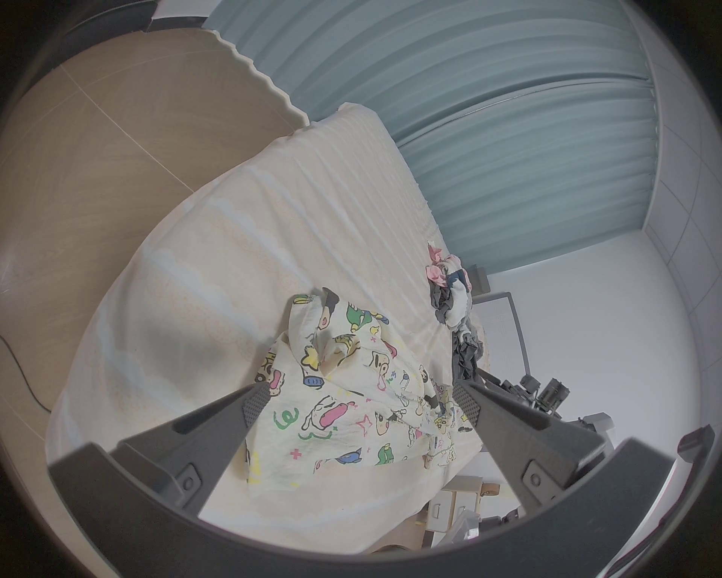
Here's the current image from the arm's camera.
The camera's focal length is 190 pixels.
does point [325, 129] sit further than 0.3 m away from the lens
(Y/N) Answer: Y
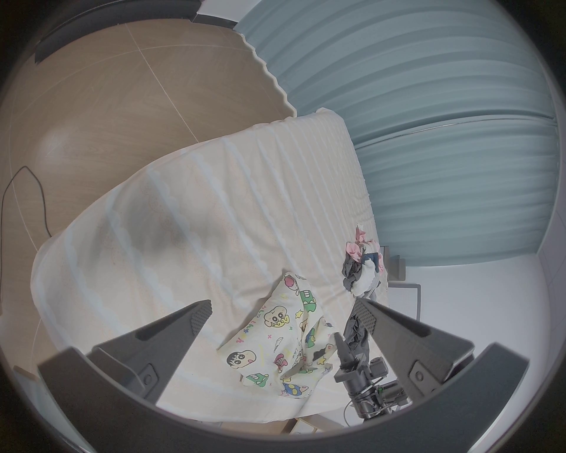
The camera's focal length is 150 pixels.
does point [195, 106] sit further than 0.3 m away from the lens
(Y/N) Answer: Y
